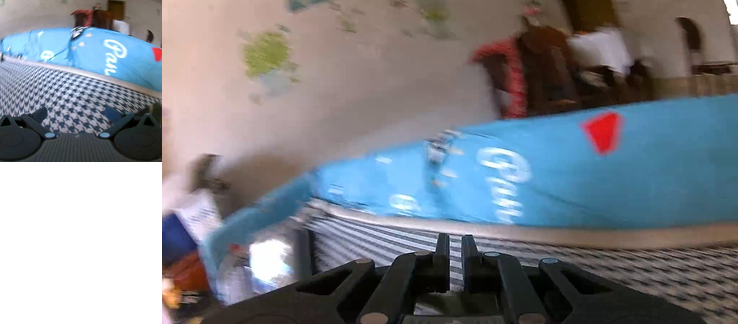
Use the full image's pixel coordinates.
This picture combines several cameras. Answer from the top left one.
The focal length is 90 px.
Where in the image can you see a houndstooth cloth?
(70, 94)

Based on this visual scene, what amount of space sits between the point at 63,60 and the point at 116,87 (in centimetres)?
23.7

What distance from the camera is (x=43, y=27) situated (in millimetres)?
1196

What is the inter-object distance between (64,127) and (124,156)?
0.170 metres

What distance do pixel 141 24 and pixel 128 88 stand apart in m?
3.871

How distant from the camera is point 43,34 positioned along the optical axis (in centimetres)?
38.8

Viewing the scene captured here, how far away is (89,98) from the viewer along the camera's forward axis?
0.822 feet

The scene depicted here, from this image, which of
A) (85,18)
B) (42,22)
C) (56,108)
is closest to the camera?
(56,108)

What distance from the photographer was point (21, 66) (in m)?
0.399

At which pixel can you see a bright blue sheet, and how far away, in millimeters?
(100, 49), 321 millimeters

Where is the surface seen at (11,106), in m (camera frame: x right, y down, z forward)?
(-0.203, 0.073, 0.210)

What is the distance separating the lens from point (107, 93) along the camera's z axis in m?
0.268

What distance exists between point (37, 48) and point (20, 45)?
0.548 ft

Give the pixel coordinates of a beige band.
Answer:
(87, 73)

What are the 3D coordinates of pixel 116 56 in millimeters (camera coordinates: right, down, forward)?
(127, -90, 306)

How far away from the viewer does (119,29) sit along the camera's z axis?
141.5 centimetres

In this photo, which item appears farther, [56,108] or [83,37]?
[83,37]

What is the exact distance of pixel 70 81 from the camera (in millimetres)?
311

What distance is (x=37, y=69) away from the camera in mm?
375

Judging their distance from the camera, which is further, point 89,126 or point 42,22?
point 42,22
